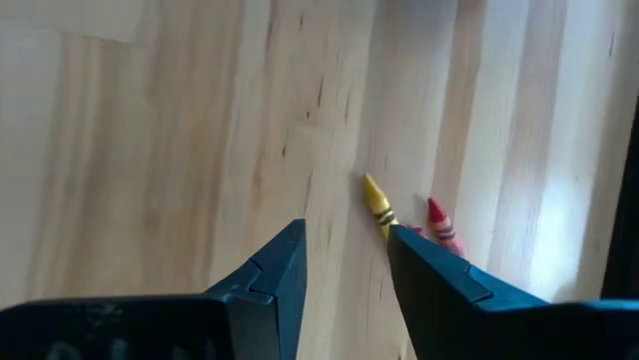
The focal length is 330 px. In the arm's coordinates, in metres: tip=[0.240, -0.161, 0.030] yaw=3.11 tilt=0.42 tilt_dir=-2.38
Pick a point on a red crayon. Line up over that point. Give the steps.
Red crayon: pixel (444, 233)
Going straight down, the gripper lands at: (322, 215)
Error right in the picture: about 0.064 m
Error up in the picture: about -0.012 m
Picture right, in the arm's axes = (cos(yaw), sin(yaw)) = (cos(3.11), sin(3.11)) = (-1.000, 0.032)
Picture up, in the arm's axes = (-sin(yaw), cos(yaw)) = (-0.032, -1.000)
Move = error right * picture right + error up * picture up = 0.064 * (-1.000, 0.032) + (-0.012) * (-0.032, -1.000) = (-0.064, 0.014) m
Target = tip + move = (0.240, -0.161) + (-0.064, 0.014) = (0.176, -0.147) m
Length of the move = sqrt((-0.064)^2 + 0.014^2) = 0.066 m
Already lined up (within 0.02 m)? 0.066 >= 0.02, so no
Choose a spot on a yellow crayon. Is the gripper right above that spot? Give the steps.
Yellow crayon: pixel (375, 198)
Going straight down, the gripper lands at: (322, 215)
Error right in the picture: about 0.025 m
Error up in the picture: about 0.008 m
Picture right, in the arm's axes = (cos(yaw), sin(yaw)) = (cos(3.11), sin(3.11)) = (-1.000, 0.032)
Picture up, in the arm's axes = (-sin(yaw), cos(yaw)) = (-0.032, -1.000)
Move = error right * picture right + error up * picture up = 0.025 * (-1.000, 0.032) + 0.008 * (-0.032, -1.000) = (-0.025, -0.007) m
Target = tip + move = (0.240, -0.161) + (-0.025, -0.007) = (0.215, -0.168) m
Length of the move = sqrt((-0.025)^2 + (-0.007)^2) = 0.026 m
Lined up (within 0.02 m)? 0.026 >= 0.02, so no
